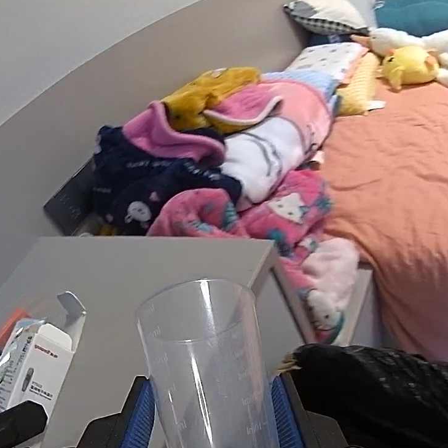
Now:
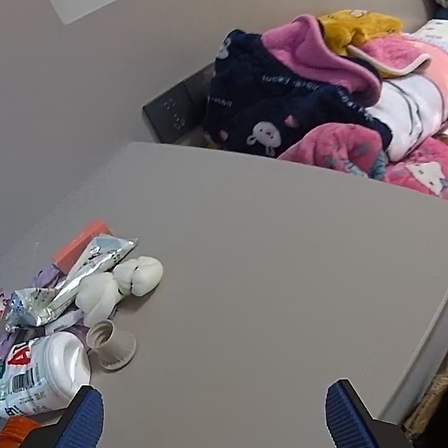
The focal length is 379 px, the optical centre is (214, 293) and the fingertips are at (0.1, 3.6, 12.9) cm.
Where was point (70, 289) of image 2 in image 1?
[5, 361]
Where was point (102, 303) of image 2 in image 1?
[28, 367]
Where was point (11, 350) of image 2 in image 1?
out of view
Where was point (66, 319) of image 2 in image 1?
[5, 382]
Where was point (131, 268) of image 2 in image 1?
[46, 339]
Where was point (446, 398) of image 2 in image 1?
[299, 387]
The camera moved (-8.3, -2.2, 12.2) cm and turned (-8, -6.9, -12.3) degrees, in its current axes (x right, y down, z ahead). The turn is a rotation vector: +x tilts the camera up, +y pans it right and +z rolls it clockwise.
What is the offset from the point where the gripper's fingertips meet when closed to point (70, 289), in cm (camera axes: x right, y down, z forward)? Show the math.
Same point in image 1: (5, 361)
Lens distortion: too large to triangulate
Depth ≈ 30.6 cm
Right of the camera ≈ -12.2 cm
Down from the camera ≈ -0.3 cm
From the fingertips = (right, down, depth) - fingertips = (-12.2, -0.3, 30.6) - (0.1, 3.6, 12.9) = (-12.3, -3.9, 17.7) cm
Between the fingers? no
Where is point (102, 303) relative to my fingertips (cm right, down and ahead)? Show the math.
Same point in image 1: (28, 367)
Lens distortion: too large to triangulate
Depth ≈ 28.4 cm
Right of the camera ≈ -8.7 cm
Down from the camera ≈ 0.8 cm
From the fingertips = (right, down, depth) - fingertips = (-8.7, 0.8, 28.4) - (0.1, 3.6, 12.9) = (-8.8, -2.8, 15.5) cm
Between the fingers? no
